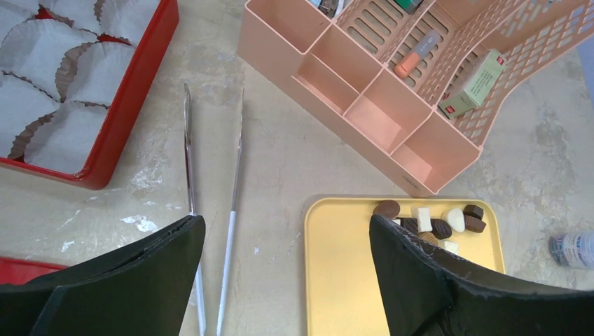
**If a hand at the photo's centre reaches for the dark chocolate at (473,210), does it go right or left?
A. left B. right**
B.

**Were the dark chocolate at (473,210) dragged directly away from the gripper, would it drift left or right in this view?
A. right B. left**
A.

